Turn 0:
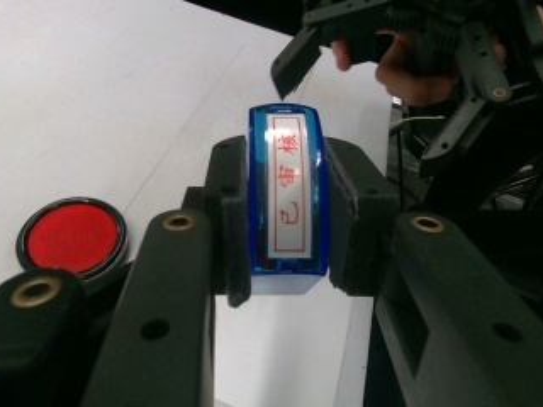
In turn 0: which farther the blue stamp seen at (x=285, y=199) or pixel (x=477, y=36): Pixel (x=477, y=36)
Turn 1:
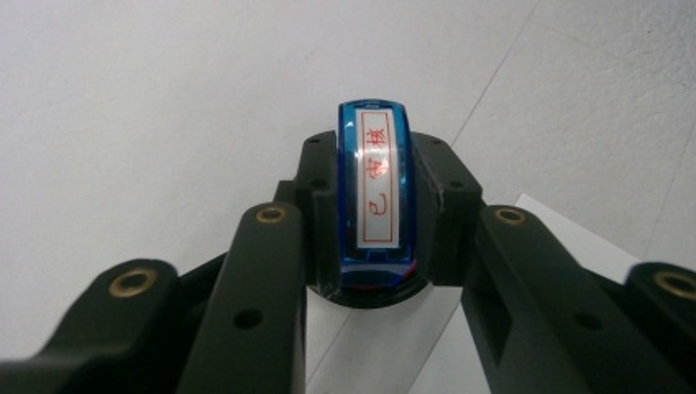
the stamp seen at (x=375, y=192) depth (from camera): 10.1 cm
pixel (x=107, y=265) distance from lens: 15.0 cm
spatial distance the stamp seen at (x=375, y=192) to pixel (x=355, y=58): 10.9 cm
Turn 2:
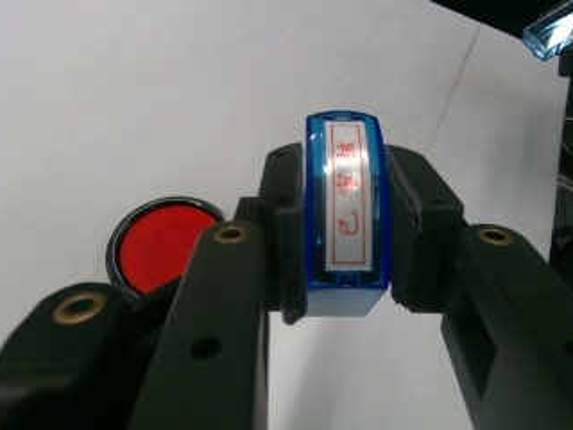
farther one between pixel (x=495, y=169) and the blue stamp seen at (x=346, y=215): Pixel (x=495, y=169)
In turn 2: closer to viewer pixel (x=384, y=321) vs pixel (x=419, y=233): Pixel (x=419, y=233)
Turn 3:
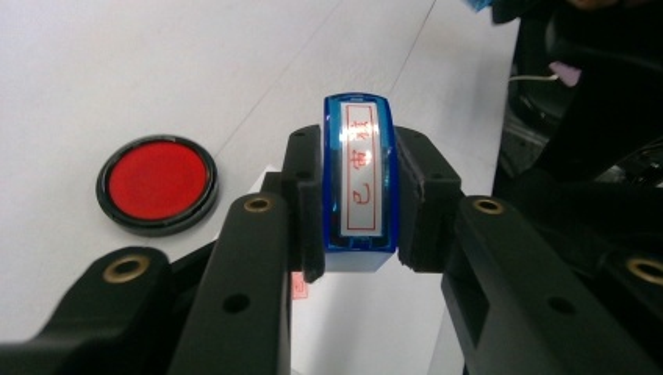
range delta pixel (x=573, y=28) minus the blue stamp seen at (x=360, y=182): 18.3 cm
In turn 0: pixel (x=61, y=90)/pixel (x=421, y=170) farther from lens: Pixel (x=61, y=90)
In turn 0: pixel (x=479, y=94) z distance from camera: 17.7 cm
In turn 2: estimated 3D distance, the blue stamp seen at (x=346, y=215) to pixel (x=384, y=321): 13.9 cm
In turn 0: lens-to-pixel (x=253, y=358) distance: 23.0 cm
